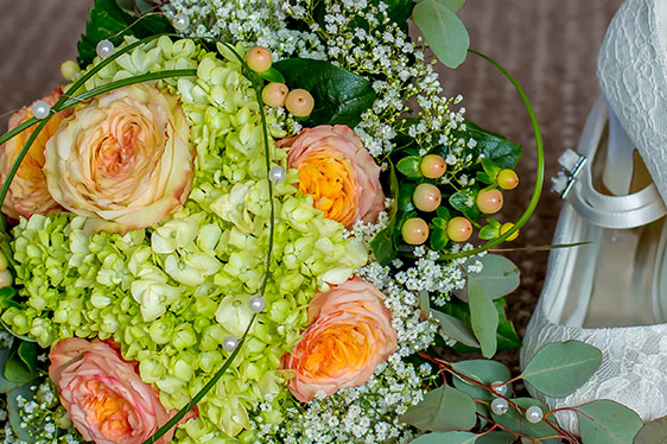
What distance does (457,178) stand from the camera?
647mm

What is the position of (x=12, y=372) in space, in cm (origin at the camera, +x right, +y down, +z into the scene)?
(-18, 8, 65)

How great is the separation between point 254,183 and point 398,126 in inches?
4.4

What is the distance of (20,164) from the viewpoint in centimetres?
61

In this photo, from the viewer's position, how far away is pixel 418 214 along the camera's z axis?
0.64m

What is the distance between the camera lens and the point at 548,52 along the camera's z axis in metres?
1.19

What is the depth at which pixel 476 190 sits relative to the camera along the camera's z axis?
643 millimetres

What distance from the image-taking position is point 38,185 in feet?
2.02

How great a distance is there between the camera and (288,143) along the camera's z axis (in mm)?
603

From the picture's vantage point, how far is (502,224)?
635 millimetres

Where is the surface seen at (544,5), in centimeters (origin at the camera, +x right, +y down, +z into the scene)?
(25, -26, 131)

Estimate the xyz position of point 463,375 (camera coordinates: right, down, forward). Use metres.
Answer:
(0.07, 0.09, 0.64)

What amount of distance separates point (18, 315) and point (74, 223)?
0.21 feet

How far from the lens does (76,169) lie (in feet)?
1.85

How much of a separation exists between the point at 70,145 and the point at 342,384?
19 centimetres

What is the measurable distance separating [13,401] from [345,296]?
21 centimetres

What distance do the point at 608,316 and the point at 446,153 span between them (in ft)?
0.64

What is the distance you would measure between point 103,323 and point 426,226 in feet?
0.59
